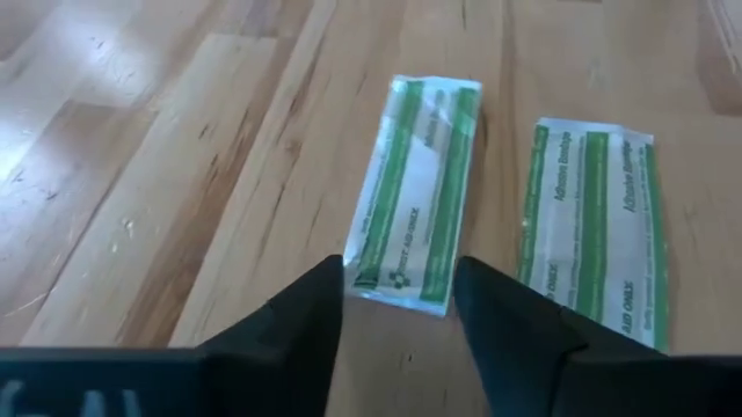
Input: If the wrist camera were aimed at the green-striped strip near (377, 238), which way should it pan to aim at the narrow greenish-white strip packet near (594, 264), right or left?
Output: Right
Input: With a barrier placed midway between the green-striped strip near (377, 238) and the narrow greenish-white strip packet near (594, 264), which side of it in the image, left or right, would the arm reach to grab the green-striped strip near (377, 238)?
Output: Left
